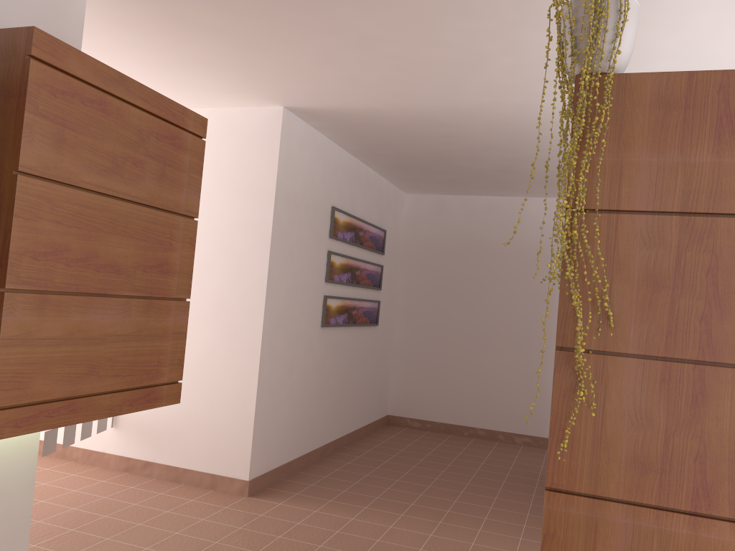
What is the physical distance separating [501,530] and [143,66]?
339 cm

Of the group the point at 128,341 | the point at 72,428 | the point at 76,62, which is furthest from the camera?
the point at 72,428

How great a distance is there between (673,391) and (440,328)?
16.4ft

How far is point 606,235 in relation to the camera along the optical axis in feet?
5.92

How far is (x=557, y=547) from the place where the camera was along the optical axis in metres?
1.79

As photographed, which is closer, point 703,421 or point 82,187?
point 703,421

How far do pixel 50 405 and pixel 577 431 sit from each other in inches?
62.9

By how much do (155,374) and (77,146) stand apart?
3.02 feet

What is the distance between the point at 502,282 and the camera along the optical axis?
654 cm

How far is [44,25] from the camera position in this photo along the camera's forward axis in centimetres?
232

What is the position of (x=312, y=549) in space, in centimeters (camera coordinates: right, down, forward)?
(-28, 140, 325)

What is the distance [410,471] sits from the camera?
4.97 meters

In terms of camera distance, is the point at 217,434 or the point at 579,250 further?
the point at 217,434

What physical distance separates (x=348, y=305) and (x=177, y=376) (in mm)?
2920

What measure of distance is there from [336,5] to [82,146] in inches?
47.6

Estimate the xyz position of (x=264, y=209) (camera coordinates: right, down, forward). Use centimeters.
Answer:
(-66, -43, 410)

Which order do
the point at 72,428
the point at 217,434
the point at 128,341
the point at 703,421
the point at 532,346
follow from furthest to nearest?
the point at 532,346 > the point at 217,434 > the point at 72,428 > the point at 128,341 > the point at 703,421

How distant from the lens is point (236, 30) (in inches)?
117

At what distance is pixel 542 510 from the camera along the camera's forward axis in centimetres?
425

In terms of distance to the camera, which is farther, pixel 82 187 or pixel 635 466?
pixel 82 187

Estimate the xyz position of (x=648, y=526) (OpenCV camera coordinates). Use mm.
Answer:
(759, 677, 1719)

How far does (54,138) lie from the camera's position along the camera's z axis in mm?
1941

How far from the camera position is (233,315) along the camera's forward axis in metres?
4.12
